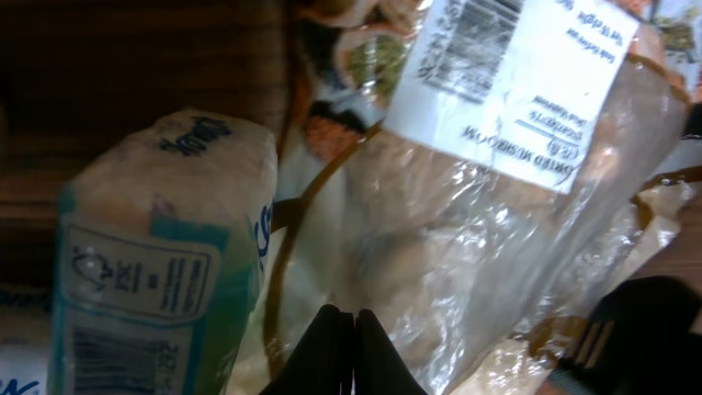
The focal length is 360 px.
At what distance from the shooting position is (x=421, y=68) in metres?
0.091

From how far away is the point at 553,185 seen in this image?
0.111 metres

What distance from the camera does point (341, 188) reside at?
3.87 inches

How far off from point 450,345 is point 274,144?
82 millimetres

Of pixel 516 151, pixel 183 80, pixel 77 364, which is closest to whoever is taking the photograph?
pixel 77 364

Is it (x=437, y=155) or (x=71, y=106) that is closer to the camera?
(x=71, y=106)

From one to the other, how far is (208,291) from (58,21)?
6.2 cm

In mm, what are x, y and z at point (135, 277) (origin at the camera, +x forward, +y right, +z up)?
(57, -35, -13)

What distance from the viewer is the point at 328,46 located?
8.5 cm

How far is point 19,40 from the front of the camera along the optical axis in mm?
71

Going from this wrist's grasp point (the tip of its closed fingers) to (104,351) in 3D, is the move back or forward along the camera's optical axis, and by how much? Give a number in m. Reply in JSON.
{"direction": "back", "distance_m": 0.035}

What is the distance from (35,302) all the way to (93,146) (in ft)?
0.140

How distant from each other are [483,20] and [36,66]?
3.99 inches

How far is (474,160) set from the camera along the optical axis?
103mm

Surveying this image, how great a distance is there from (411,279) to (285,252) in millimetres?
38

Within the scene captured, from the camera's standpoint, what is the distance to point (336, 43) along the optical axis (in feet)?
0.279

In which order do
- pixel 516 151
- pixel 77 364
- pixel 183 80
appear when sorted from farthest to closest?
pixel 516 151
pixel 183 80
pixel 77 364

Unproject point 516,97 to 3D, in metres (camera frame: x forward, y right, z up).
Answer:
(0.099, 0.046, 0.028)

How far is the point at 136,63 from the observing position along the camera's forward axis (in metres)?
0.077

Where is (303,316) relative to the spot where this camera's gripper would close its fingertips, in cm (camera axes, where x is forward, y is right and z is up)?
(1.1, -1.4, -0.2)

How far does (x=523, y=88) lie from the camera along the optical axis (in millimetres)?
99

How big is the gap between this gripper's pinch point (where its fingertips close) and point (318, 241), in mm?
24

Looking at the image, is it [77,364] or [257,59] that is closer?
[77,364]

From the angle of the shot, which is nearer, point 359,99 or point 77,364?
point 77,364

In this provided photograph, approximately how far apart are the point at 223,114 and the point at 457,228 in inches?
2.87

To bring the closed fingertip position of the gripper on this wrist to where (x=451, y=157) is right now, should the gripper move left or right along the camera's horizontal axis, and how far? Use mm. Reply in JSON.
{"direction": "right", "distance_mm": 29}

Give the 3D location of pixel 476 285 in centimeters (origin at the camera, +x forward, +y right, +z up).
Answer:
(11.2, 3.9, -2.8)
